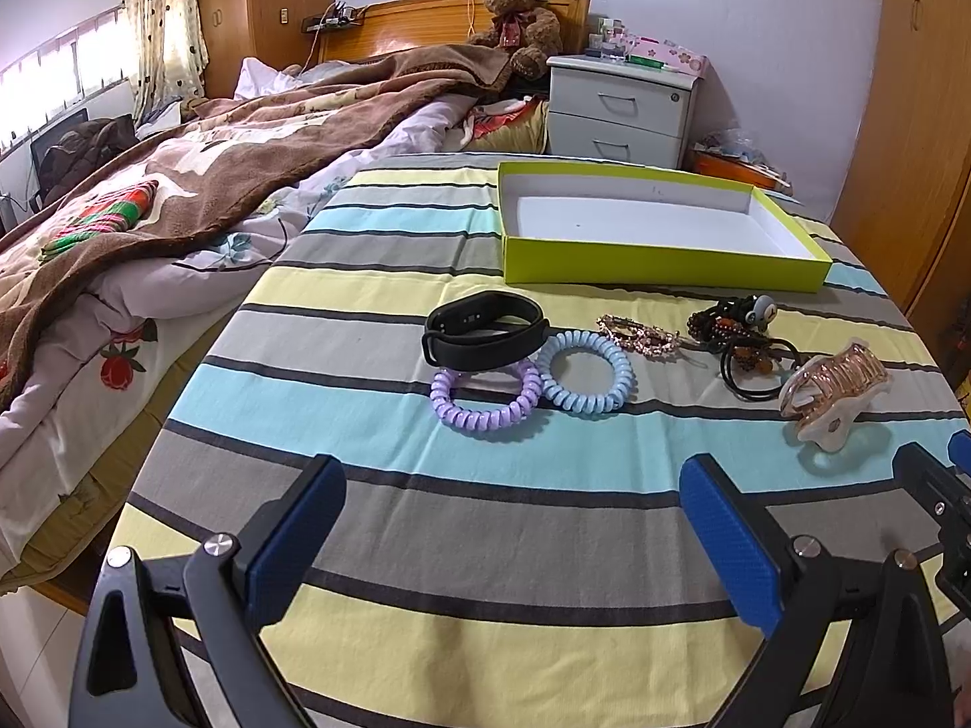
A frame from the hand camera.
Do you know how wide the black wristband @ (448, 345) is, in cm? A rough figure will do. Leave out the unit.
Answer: 7
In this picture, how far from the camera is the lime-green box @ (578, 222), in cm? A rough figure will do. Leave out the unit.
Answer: 33
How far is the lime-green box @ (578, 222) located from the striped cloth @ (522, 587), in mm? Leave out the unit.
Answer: 281
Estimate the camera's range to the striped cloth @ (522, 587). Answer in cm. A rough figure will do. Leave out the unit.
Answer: 13
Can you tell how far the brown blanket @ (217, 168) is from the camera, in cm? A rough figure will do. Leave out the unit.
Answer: 59
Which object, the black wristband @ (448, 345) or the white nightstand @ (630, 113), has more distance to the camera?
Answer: white nightstand
